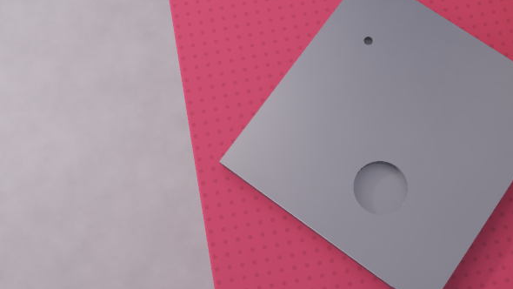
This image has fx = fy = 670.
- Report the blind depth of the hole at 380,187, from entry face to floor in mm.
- 9 mm
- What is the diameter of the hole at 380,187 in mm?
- 44 mm
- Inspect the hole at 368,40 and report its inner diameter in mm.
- 8 mm
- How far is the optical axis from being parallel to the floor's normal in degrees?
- 14 degrees
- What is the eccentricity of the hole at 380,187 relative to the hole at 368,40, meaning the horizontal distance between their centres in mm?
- 127 mm
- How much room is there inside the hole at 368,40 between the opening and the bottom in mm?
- 6 mm
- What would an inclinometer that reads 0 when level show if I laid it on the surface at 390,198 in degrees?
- 0 degrees
